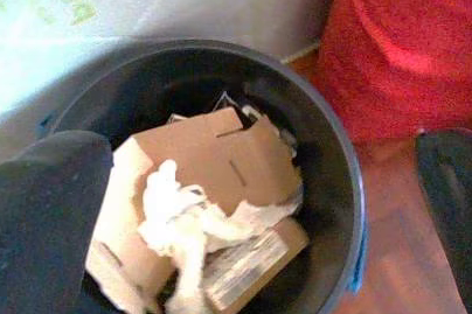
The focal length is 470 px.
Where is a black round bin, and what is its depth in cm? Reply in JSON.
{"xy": [162, 78], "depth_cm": 48.6}
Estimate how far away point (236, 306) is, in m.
0.50
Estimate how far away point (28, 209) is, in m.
0.07
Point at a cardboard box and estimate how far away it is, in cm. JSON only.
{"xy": [235, 274], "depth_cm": 51.2}
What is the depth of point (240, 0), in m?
0.51
